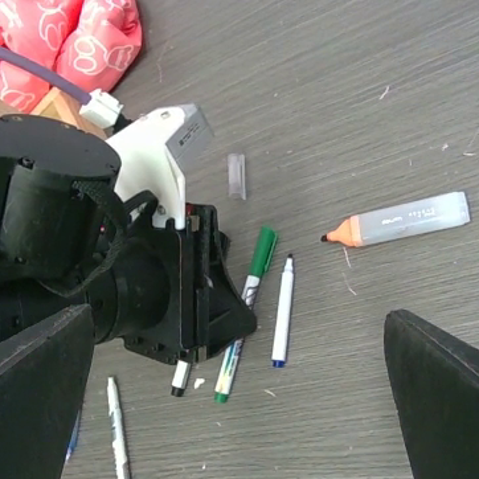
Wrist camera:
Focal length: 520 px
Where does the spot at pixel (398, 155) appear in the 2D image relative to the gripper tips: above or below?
Above.
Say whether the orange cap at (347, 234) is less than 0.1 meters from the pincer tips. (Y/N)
N.
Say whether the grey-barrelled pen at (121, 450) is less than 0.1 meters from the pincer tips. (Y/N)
N.
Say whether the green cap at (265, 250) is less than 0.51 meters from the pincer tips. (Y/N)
Y.
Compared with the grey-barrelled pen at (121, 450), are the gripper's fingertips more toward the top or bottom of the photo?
Top.
